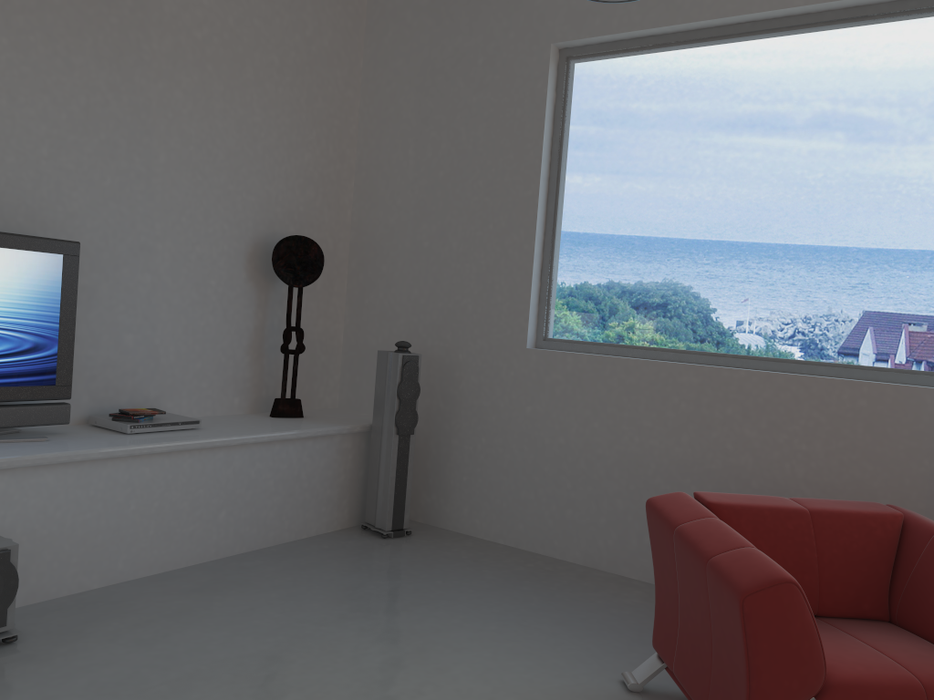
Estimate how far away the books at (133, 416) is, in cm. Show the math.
Endpoints: (109, 416), (157, 414)
Actual size ≈ 24.9 cm
Size in the image = sqrt((157 - 109)^2 + (416 - 414)^2) = 48 px
Focal length ≈ 810 px
Distance from the camera = focal length * actual size / size in the image = 810 * 24.9 / 48 = 420.2 cm
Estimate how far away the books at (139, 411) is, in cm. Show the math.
Endpoints: (118, 411), (166, 411)
Actual size ≈ 24.7 cm
Size in the image = 166 - 118 = 48 px
Distance from the camera = focal length * actual size / size in the image = 810 * 24.7 / 48 = 416.8 cm
